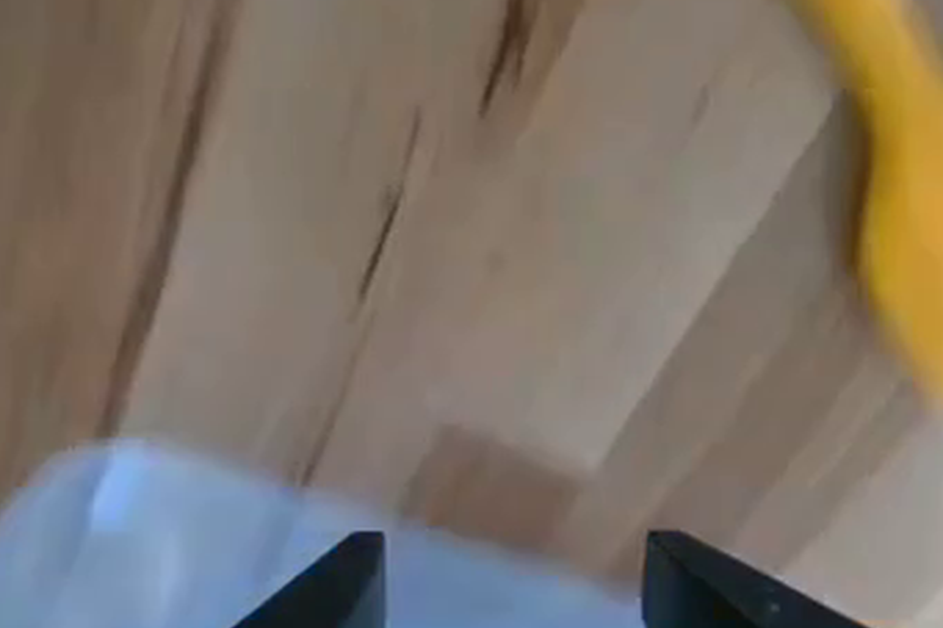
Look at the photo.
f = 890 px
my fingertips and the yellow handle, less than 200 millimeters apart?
yes

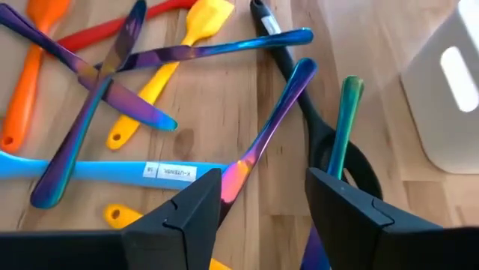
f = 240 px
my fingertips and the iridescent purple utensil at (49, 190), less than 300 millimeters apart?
yes

